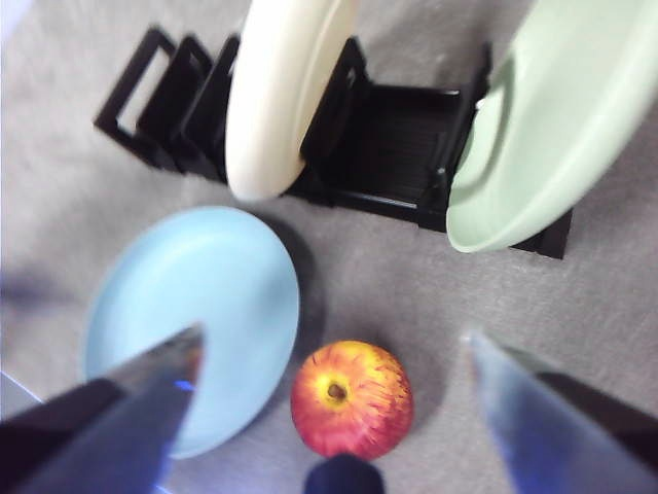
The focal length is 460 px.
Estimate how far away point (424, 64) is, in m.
0.415
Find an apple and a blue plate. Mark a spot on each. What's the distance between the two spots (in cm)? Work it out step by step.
Apple: pixel (351, 400), depth ≈ 25.9 cm
Blue plate: pixel (209, 267), depth ≈ 40.6 cm
Gap in the image plane ≈ 13.8 cm
Depth gap = 40.6 − 25.9 = 14.7 cm
Total distance = √(gap in the image plane² + depth gap²) = √(13.8² + 14.7²) = 20.2 cm
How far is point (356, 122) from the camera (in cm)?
39.9
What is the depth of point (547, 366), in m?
0.092
